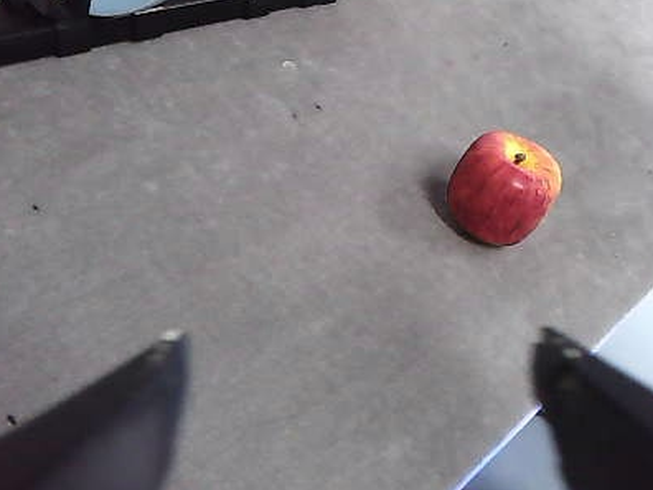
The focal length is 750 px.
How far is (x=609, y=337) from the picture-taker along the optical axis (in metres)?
0.506

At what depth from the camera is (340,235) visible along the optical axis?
0.473 metres

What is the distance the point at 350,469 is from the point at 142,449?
285 mm

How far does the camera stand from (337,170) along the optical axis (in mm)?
509

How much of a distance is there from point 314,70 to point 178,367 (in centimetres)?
46.7

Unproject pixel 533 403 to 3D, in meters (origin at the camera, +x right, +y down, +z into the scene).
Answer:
(0.124, 0.094, 0.448)

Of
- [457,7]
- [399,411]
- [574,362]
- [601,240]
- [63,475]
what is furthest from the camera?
[457,7]

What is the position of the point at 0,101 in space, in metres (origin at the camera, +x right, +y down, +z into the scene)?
(-0.194, -0.086, 0.455)

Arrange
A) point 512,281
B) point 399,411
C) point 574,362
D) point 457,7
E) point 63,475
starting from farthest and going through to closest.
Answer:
1. point 457,7
2. point 512,281
3. point 399,411
4. point 574,362
5. point 63,475

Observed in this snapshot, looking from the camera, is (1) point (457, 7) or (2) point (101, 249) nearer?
(2) point (101, 249)

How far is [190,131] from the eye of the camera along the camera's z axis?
48.6 cm

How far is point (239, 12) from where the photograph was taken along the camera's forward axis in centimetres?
57.5

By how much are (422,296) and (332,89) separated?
18.5 cm

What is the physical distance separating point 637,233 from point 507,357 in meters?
0.198

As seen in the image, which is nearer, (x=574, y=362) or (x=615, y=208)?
(x=574, y=362)

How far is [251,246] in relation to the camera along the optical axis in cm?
44.4

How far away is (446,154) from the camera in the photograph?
56.2 cm

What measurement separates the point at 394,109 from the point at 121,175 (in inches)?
8.80

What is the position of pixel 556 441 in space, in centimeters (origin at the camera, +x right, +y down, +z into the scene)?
(3.8, 3.2, 12.3)

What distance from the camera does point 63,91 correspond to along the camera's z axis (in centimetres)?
47.5

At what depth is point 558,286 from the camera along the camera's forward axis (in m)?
0.517

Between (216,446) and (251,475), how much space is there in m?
0.022

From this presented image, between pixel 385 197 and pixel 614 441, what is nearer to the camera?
pixel 614 441
